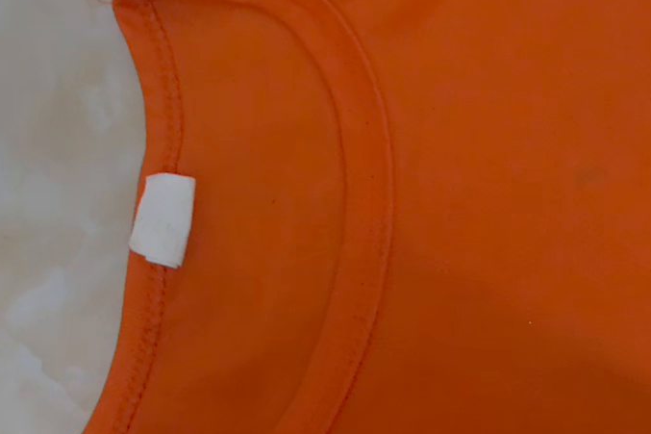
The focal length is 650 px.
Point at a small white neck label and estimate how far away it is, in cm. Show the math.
Position in the image: (165, 208)
Edges: (153, 263), (173, 174)
Size in the image = √((173 - 153)² + (263 - 174)²) = 91 px
Real size ≈ 2.5 cm
Distance = focal length · real size / size in the image = 650 · 2.5 / 91 = 17.9 cm
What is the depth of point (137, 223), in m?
0.195
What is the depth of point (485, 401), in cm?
17.1
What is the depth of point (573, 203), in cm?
17.0
